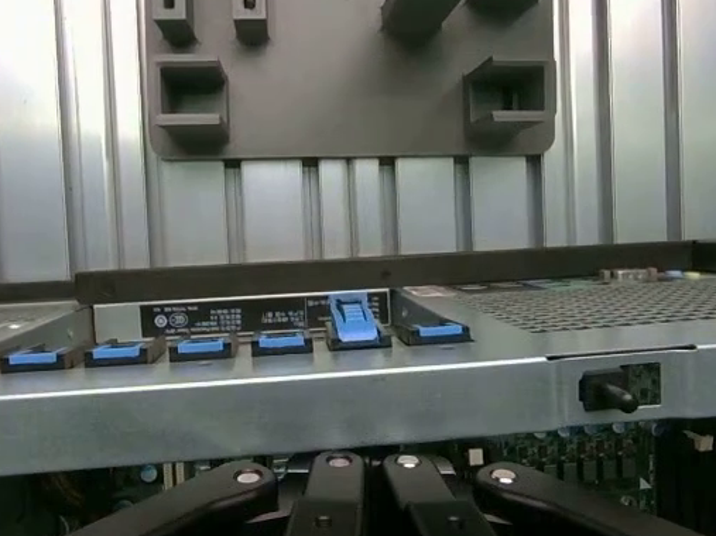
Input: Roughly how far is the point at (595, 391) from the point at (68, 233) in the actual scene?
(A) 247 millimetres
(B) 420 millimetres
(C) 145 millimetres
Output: (A) 247 millimetres
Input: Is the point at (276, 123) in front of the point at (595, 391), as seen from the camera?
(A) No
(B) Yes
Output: (A) No
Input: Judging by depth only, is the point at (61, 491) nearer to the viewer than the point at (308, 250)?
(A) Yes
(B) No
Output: (A) Yes
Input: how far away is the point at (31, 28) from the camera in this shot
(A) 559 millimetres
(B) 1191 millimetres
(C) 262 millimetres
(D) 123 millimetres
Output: (C) 262 millimetres
